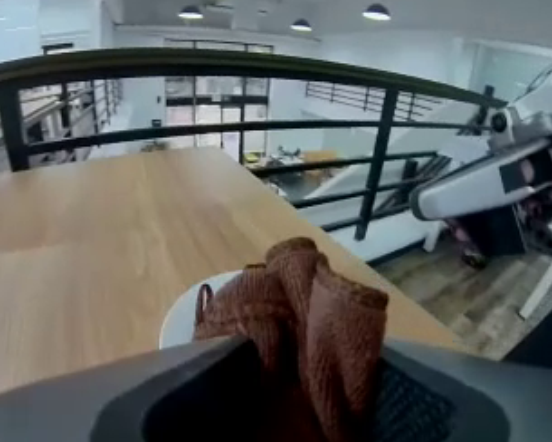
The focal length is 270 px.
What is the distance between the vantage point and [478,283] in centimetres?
134.8

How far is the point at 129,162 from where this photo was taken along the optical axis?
61.1cm

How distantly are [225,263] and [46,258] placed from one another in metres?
0.244

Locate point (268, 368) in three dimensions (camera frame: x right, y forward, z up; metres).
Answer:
(-0.003, 0.091, -0.052)

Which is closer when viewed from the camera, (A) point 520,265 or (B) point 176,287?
(B) point 176,287

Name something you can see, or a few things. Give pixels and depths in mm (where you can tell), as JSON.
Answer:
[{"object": "cloth", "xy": [306, 352]}, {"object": "plate", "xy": [187, 312], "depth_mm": 252}]

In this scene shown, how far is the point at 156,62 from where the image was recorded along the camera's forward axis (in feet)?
1.949

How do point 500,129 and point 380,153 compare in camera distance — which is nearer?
point 500,129

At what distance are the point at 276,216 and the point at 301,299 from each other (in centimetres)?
33.5

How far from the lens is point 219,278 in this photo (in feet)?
0.937

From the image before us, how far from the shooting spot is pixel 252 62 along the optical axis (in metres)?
0.692

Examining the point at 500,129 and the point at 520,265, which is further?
the point at 520,265

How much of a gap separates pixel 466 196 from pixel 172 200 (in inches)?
16.88

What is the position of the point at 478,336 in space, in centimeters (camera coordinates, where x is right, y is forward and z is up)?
(93.5, 105.0, -56.0)

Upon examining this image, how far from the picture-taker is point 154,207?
0.437 metres

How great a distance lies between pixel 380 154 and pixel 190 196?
100.0 centimetres

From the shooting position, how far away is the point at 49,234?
35.0cm

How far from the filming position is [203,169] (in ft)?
1.943
